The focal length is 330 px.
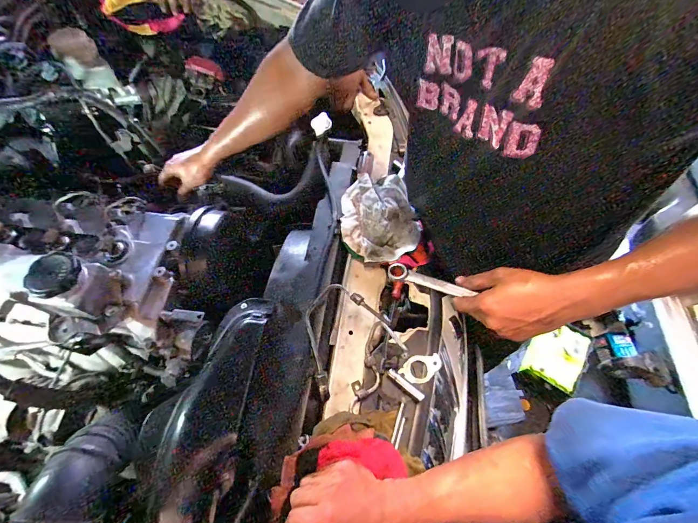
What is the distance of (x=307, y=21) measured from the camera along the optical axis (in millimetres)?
436

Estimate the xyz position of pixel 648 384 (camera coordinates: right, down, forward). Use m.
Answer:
(0.991, 0.406, 1.077)

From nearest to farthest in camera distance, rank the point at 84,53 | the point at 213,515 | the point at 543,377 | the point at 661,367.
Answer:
the point at 213,515, the point at 84,53, the point at 661,367, the point at 543,377

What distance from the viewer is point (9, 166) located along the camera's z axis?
2.205ft

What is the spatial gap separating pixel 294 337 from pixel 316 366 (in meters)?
0.054

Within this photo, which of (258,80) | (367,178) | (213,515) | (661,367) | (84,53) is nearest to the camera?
(213,515)

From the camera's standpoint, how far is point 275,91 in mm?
536

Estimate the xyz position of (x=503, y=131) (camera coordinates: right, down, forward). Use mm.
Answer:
(155, -131, 329)

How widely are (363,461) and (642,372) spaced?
1105mm

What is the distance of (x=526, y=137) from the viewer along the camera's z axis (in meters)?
0.309

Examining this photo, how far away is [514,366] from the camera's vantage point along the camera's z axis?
4.636 feet

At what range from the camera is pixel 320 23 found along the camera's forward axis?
0.430 m

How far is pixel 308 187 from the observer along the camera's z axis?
0.654 meters

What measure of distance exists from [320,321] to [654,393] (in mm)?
1241

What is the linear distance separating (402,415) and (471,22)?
50.3 centimetres

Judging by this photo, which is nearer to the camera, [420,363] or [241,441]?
[241,441]

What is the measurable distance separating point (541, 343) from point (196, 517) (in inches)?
55.48

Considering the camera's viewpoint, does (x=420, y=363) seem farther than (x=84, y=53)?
No

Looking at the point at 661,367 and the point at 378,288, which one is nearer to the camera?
the point at 378,288

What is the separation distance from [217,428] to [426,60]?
1.705 ft

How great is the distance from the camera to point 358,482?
386mm

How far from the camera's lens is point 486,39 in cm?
30.7

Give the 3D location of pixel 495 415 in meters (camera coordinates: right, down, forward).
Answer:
(0.578, 0.608, 1.286)
